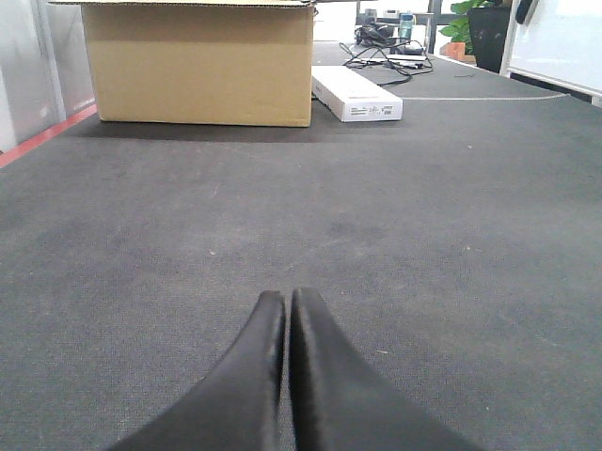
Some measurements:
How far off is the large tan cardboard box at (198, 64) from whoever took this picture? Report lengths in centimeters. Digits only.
82.6

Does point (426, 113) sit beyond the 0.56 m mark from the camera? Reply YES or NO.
YES

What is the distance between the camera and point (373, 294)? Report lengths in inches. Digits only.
15.8

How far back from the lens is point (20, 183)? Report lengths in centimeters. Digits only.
63.3

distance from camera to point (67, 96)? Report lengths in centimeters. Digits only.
93.3

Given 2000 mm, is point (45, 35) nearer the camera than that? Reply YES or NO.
YES

